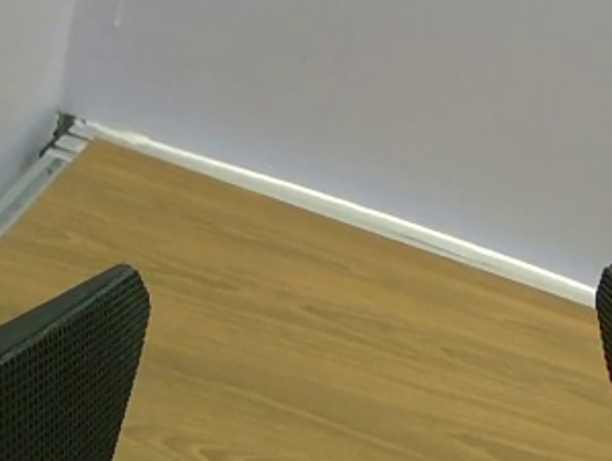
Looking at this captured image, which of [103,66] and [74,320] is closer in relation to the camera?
[74,320]

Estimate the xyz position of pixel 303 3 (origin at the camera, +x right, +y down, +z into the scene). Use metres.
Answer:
(-0.001, -0.204, 0.713)

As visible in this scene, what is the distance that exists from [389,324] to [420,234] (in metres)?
0.159

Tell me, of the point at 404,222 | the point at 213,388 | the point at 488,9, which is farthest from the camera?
the point at 404,222

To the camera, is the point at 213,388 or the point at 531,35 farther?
the point at 531,35

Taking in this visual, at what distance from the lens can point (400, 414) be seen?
586 mm

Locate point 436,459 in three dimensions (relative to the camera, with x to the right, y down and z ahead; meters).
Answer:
(0.092, 0.159, 0.560)

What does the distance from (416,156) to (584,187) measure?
0.169 meters

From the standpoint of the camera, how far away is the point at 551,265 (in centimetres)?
81.5

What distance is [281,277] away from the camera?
675 mm

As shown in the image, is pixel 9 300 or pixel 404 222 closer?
pixel 9 300

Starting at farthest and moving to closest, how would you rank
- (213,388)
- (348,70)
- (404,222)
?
1. (404,222)
2. (348,70)
3. (213,388)

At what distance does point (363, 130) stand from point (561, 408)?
0.313 m

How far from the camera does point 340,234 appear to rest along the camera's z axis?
0.754 metres

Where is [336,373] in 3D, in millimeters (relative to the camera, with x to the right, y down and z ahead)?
(24, 105, 601)

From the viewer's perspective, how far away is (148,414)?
1.716 ft

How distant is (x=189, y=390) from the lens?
0.549m

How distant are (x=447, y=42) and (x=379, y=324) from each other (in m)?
0.261

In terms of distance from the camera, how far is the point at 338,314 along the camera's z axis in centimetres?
65.9

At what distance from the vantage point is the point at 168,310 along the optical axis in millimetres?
605

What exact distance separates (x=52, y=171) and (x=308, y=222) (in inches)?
9.00

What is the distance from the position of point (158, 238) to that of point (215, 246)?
47 millimetres

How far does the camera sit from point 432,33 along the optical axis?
709 mm
